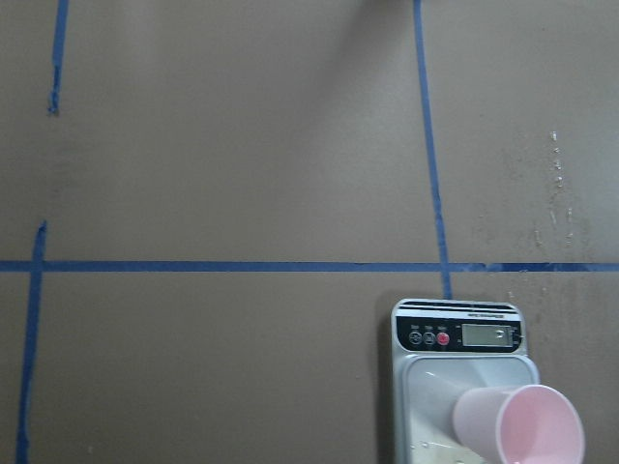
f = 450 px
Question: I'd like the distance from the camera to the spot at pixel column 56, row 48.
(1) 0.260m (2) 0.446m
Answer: 2

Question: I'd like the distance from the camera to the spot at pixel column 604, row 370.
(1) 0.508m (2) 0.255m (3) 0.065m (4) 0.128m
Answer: 1

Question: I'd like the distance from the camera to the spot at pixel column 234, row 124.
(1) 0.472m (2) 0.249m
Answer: 1

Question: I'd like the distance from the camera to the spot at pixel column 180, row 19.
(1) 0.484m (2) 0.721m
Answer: 1

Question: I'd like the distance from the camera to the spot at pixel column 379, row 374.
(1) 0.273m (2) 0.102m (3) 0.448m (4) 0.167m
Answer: 3

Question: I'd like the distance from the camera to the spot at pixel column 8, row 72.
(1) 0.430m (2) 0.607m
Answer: 1

